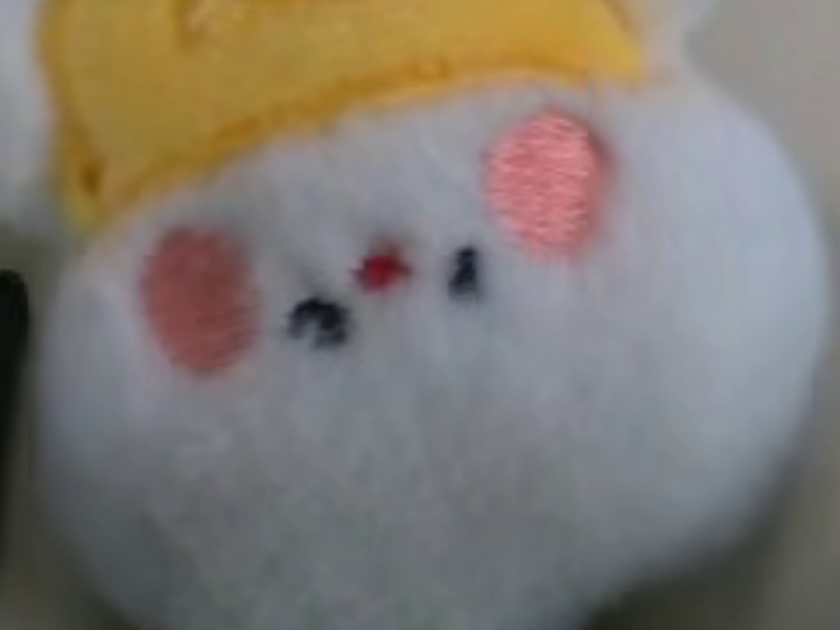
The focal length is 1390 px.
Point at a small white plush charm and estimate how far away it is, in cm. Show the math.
Pixel: (383, 183)
Edges: (38, 417), (818, 218)
Apparent size = √((818 - 38)² + (417 - 218)²) = 805 px
Physical size ≈ 5.5 cm
Depth = focal length × physical size / apparent size = 1390 × 5.5 / 805 = 9.5 cm
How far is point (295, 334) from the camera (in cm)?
8.7
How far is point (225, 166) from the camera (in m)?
0.09
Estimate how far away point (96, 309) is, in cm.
9.0
